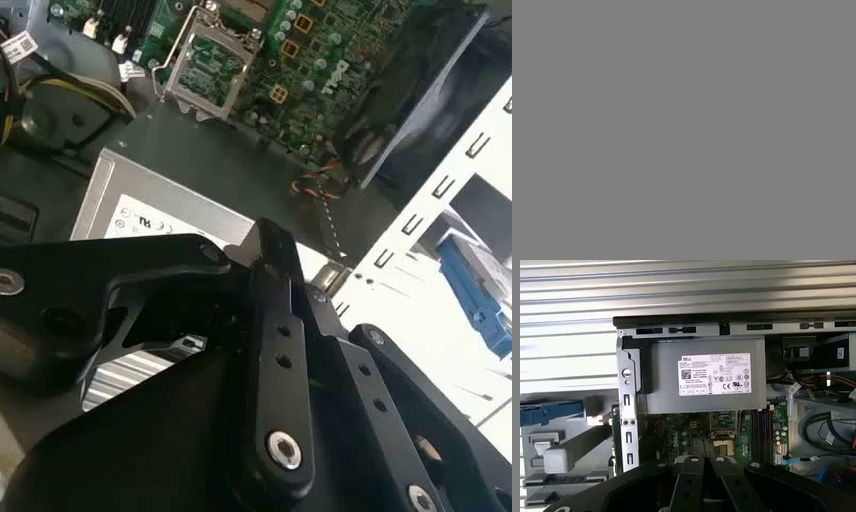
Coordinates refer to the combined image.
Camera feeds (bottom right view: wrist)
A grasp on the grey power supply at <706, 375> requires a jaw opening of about 77 millimeters.
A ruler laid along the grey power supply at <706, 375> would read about 122 millimeters.
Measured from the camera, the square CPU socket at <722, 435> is 371 millimeters away.
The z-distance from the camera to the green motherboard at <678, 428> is 369 millimeters.
